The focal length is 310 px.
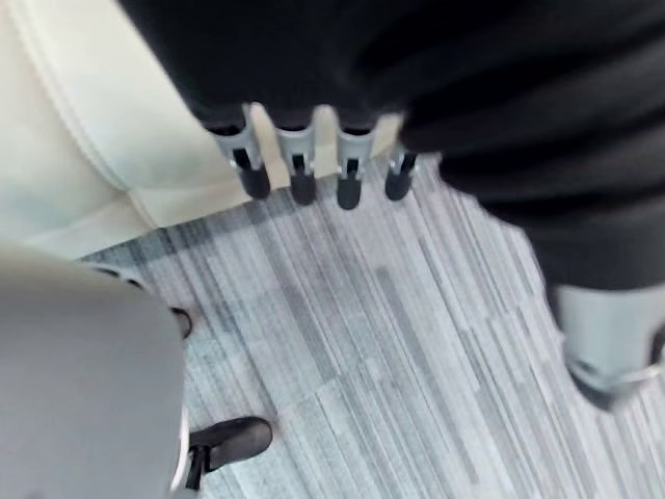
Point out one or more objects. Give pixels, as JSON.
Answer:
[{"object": "sofa", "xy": [92, 115]}]

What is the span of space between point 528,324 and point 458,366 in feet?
0.755

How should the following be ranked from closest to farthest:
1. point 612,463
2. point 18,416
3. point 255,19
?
point 255,19, point 18,416, point 612,463

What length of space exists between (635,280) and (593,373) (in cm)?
6.9

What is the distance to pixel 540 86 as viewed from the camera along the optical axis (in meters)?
0.078

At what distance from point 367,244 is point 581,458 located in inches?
30.73

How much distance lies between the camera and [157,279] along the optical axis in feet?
1.718

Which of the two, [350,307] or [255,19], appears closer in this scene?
[255,19]

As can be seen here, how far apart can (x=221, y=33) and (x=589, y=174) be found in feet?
0.355

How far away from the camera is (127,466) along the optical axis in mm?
155

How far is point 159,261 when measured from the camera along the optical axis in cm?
52.7

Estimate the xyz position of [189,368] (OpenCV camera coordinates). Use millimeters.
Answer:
(-252, 182, 530)

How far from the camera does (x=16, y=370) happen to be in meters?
0.119

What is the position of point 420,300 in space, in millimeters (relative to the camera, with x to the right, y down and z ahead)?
(176, 88, 679)

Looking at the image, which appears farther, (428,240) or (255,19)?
(428,240)

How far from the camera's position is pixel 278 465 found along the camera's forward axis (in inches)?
22.10

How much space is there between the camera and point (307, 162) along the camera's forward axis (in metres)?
0.176

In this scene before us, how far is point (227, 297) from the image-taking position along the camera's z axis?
555mm
